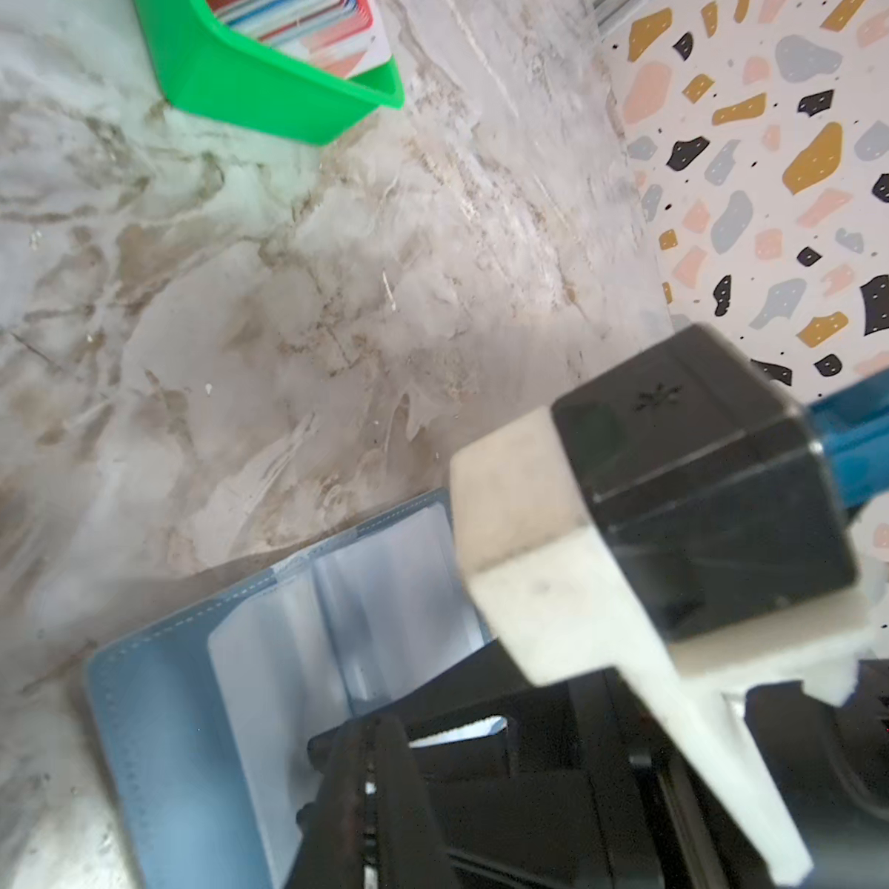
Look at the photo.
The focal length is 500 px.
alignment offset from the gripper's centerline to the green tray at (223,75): Left 0.05 meters, up 0.12 meters
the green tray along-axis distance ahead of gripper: 0.14 meters
